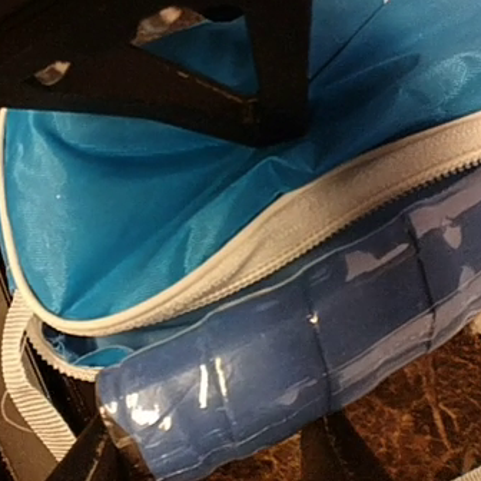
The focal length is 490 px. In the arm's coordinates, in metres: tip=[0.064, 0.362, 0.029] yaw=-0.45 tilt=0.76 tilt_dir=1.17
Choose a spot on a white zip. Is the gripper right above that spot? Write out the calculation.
White zip: at (454, 149)
Going straight down, the gripper lands at: (219, 424)
Error right in the picture ≈ 0.047 m
Error up in the picture ≈ 0.053 m
Picture right, in the arm's axes = (cos(yaw), sin(yaw)) = (cos(-0.45), sin(-0.45)) = (0.900, -0.435)
Picture up, in the arm's axes = (-sin(yaw), cos(yaw)) = (0.435, 0.900)
Move = error right × picture right + error up × picture up = 0.047 × (0.900, -0.435) + 0.053 × (0.435, 0.900) = (0.065, 0.027) m
Target = tip + move = (0.064, 0.362) + (0.065, 0.027) = (0.129, 0.389) m
Distance to move = √(0.065² + 0.027²) = 0.070 m
Lined up (within 0.02 m)? 0.070 ≥ 0.02, so no
